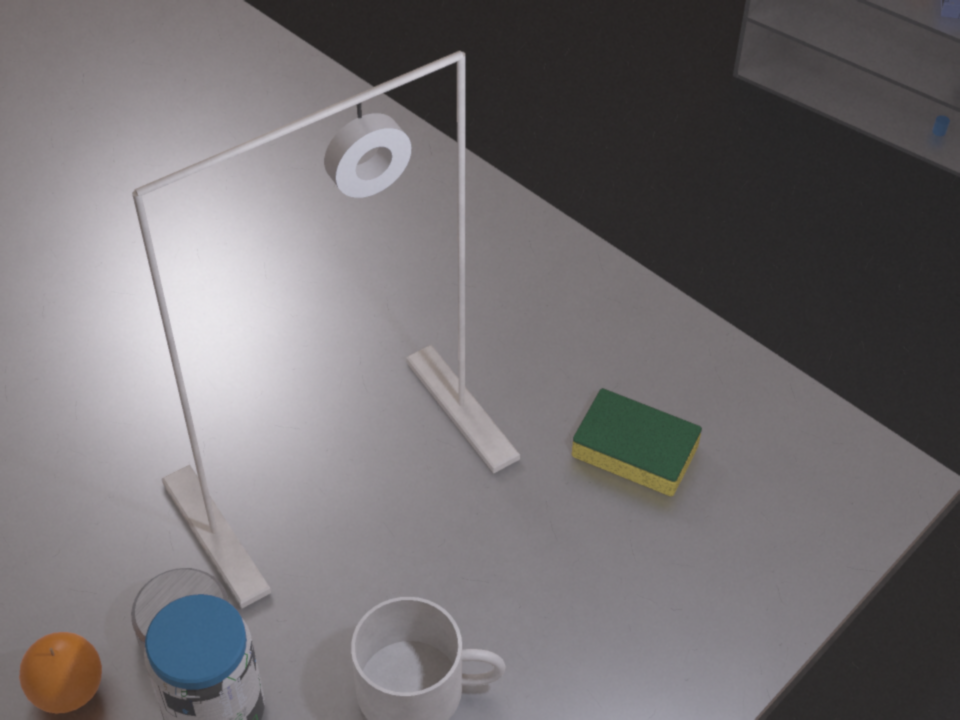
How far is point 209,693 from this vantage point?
1.26 meters

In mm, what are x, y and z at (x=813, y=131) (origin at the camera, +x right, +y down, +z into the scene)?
(586, -402, 2812)

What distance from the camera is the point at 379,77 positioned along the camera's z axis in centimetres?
288.9

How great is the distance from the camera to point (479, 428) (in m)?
1.54

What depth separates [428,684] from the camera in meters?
1.39

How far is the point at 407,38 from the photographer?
2956 millimetres

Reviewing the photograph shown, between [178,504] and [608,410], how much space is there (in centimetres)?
41.6

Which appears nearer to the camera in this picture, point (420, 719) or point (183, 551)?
point (420, 719)

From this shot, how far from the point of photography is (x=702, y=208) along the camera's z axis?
2.69 meters

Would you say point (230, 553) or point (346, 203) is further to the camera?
point (346, 203)

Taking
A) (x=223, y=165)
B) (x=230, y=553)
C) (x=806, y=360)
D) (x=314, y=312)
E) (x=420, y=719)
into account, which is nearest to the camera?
(x=420, y=719)

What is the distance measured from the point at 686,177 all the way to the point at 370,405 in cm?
130.2

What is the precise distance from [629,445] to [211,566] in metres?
0.40

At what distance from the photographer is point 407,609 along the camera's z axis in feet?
4.49

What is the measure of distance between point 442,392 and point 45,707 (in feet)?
1.57

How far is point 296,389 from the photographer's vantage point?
62.49 inches

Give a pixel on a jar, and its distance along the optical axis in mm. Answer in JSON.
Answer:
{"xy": [203, 661], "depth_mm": 1258}

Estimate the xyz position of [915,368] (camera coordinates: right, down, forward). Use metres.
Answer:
(0.677, 0.013, 2.487)
